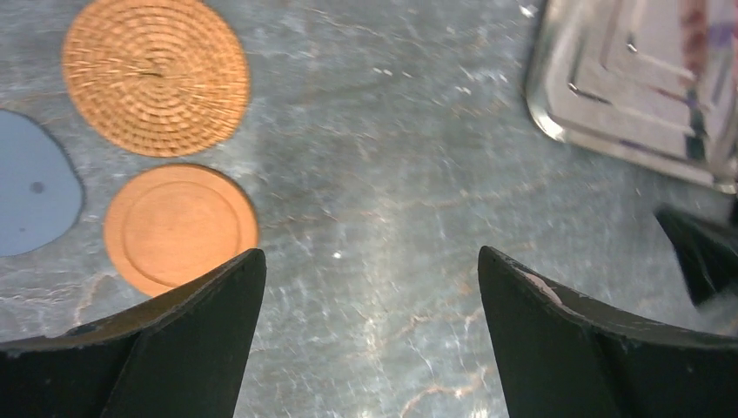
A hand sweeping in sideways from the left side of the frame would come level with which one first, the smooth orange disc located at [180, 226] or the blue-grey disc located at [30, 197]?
the blue-grey disc

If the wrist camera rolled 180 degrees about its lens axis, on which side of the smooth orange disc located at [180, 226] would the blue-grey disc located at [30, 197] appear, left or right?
right

